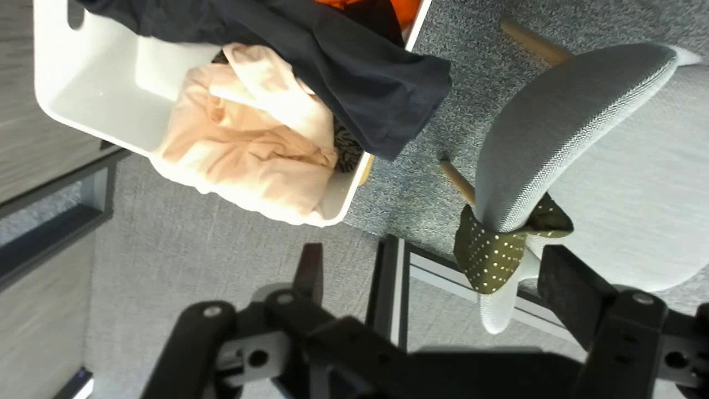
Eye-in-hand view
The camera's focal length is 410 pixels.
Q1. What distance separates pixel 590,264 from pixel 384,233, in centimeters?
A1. 72.6 cm.

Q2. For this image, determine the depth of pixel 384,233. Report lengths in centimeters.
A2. 146.1 cm.

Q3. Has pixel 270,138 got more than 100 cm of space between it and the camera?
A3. No.

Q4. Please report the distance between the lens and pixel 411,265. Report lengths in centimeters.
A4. 143.8 cm.

